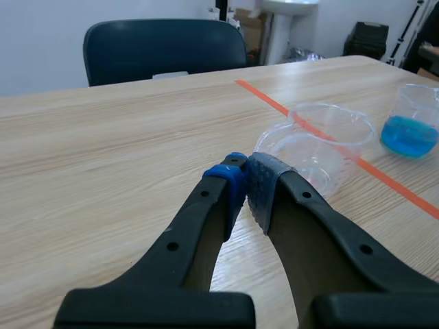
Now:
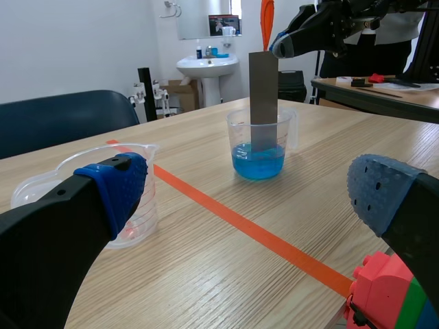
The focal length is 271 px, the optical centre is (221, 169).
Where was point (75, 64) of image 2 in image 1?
out of view
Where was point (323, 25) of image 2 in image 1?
out of view
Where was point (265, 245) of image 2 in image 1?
out of view
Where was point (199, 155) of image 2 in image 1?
hidden
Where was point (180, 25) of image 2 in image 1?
out of view
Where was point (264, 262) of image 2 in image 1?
out of view
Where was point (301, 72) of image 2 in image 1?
[387, 28]
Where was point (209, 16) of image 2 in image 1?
out of view
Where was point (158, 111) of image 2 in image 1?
hidden
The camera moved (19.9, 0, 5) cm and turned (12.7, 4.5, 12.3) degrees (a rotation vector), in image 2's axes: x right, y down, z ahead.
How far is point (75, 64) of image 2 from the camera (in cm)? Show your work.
Same point in image 1: out of view, so can't triangulate
Estimated depth ≈ 192.9 cm
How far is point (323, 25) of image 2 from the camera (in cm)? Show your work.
Same point in image 1: out of view, so can't triangulate
Estimated depth ≈ 33.5 cm
